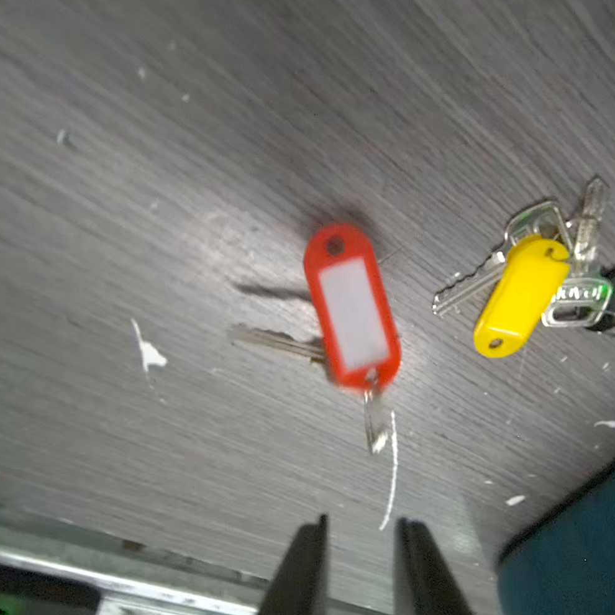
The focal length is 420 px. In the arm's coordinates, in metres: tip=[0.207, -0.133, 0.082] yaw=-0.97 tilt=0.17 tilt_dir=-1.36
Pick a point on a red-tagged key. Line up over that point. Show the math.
Red-tagged key: pixel (362, 346)
Spot straight below the gripper: (321, 357)
Error right in the image ≈ 0.010 m
Error up in the image ≈ 0.022 m
Image right, in the arm's axes = (cos(yaw), sin(yaw)) = (cos(-0.97), sin(-0.97)) = (0.565, -0.825)
Image up, in the arm's axes = (-sin(yaw), cos(yaw)) = (0.825, 0.565)
Move = error right · image right + error up · image up = 0.010 · (0.565, -0.825) + 0.022 · (0.825, 0.565) = (0.024, 0.004) m
Target = tip + move = (0.207, -0.133) + (0.024, 0.004) = (0.231, -0.129) m
Length of the move = √(0.024² + 0.004²) = 0.024 m
Already lined up (within 0.02 m)? 0.024 ≥ 0.02, so no
